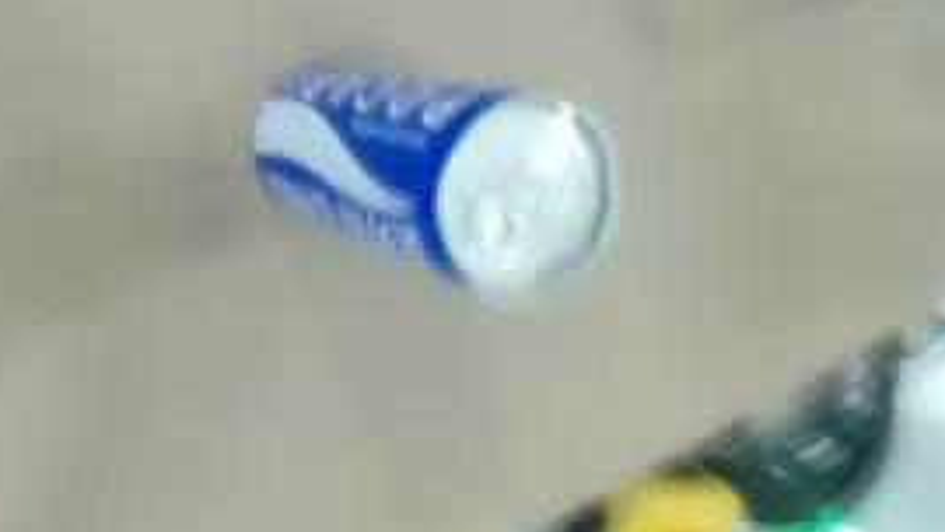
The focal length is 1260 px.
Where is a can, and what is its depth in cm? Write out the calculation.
Location: (488, 183)
Opposite edges: (415, 257), (458, 84)
Size in pixels = sqrt((458 - 415)^2 + (257 - 84)^2) = 178 px
Actual size: about 4.4 cm
Depth = focal length * actual size / size in pixels = 1260 * 4.4 / 178 = 31.1 cm
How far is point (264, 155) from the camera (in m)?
0.403
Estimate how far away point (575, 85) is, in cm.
45.4
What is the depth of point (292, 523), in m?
0.456
